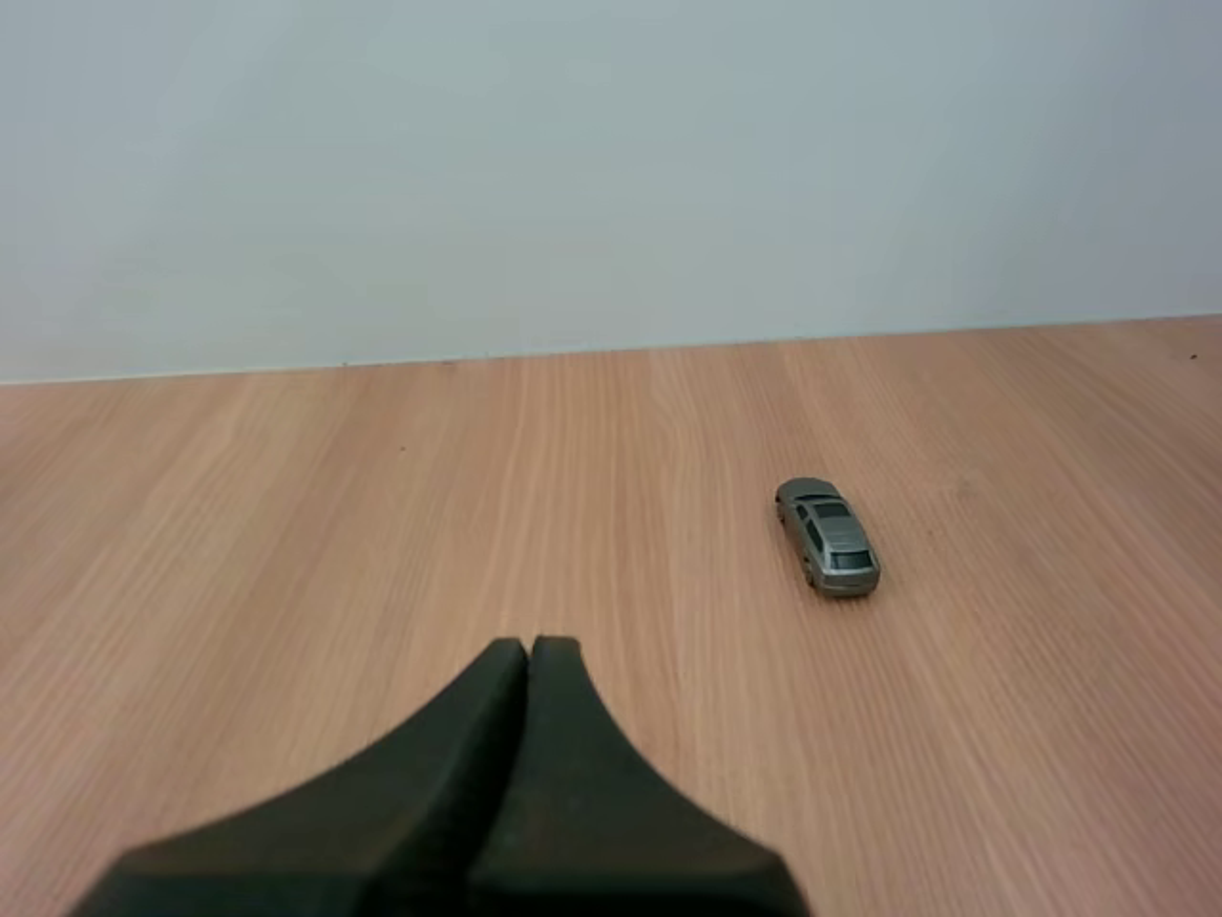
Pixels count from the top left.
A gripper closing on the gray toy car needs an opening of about 2.8 centimeters.
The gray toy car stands 2.2 centimeters high.
